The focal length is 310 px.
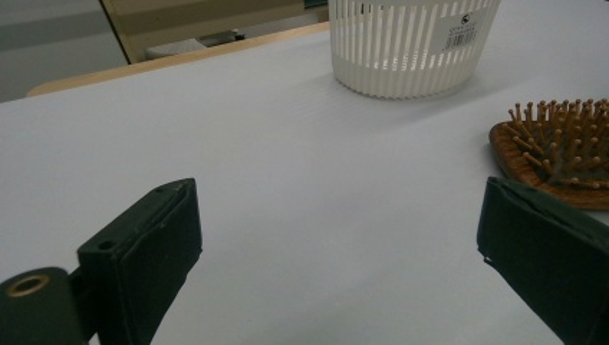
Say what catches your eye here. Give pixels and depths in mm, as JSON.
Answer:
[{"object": "hairbrush", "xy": [556, 154], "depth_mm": 193}]

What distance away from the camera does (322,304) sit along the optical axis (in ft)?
0.507

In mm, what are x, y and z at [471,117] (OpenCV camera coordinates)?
(143, -48, 266)

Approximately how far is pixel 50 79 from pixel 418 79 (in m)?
1.427

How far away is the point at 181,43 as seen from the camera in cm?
176.1

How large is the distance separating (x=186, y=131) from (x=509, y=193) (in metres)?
0.254

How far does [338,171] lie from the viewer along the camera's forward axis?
22.5cm

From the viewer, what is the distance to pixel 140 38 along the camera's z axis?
1.253m

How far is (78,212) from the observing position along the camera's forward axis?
0.690 ft

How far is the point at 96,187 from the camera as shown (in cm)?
22.8

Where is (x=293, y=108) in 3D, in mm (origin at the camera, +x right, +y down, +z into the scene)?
(-11, -60, 293)

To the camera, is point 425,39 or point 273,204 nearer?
point 273,204

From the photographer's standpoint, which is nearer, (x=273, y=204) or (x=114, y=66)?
(x=273, y=204)

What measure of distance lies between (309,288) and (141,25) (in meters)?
1.406

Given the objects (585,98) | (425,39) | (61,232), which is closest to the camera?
(61,232)

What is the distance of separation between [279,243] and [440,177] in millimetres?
119

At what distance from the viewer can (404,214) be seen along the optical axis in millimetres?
193

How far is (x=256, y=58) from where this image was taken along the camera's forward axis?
38.5 centimetres
